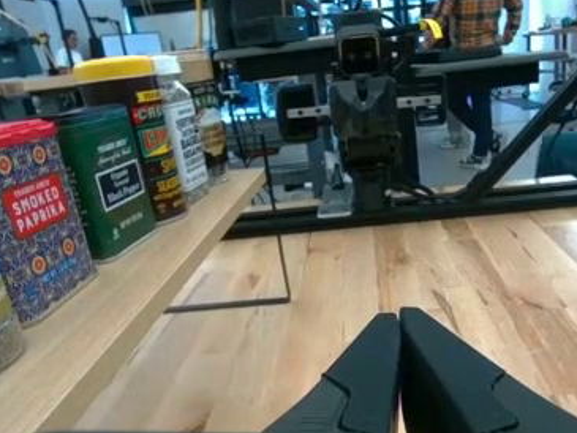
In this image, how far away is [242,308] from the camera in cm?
52.1

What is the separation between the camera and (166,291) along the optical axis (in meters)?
0.273

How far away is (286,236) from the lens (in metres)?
0.751

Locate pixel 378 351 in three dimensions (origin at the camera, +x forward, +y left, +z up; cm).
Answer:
(8.1, -1.5, -2.2)

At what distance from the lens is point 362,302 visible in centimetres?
49.7

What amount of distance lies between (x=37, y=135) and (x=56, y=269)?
0.063 meters

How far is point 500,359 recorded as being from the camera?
37.3 cm

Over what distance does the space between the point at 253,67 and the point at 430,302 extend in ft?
2.985

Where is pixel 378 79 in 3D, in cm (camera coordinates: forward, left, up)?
(55.0, -9.8, 14.6)

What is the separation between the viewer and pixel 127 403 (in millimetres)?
397

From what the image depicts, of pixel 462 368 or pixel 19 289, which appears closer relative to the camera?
pixel 462 368

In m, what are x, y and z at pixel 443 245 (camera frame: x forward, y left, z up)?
(0.620, -0.194, -0.036)

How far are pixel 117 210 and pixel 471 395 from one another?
278 mm

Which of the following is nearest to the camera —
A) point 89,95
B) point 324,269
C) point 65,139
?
point 65,139

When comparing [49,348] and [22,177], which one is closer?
[49,348]

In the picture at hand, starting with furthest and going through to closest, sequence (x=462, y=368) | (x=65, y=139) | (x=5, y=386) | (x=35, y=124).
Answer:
(x=65, y=139) > (x=35, y=124) > (x=5, y=386) > (x=462, y=368)

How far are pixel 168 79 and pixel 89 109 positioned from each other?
3.08 inches

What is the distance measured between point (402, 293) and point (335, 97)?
22.0 cm

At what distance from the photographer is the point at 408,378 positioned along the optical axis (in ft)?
0.286

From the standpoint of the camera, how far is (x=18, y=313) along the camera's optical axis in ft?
0.772

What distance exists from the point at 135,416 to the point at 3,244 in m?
0.203

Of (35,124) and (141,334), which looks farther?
(35,124)

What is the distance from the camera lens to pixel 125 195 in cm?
32.3
